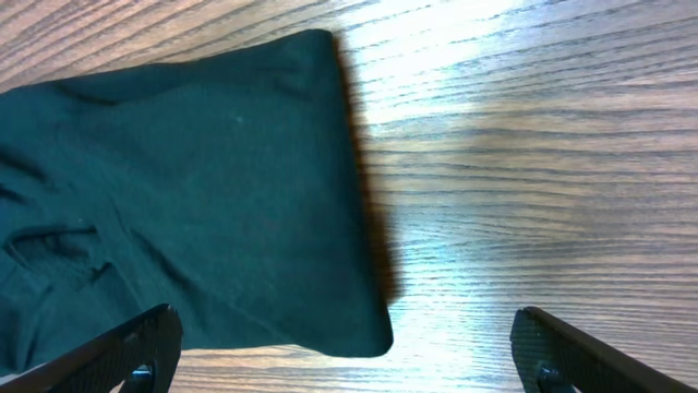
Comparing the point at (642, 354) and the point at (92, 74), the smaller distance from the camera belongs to the point at (642, 354).
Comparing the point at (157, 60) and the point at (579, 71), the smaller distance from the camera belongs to the point at (579, 71).
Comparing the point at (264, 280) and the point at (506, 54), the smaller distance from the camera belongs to the point at (506, 54).
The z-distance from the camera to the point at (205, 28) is 196 mm.
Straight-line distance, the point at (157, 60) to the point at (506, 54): 195 mm.
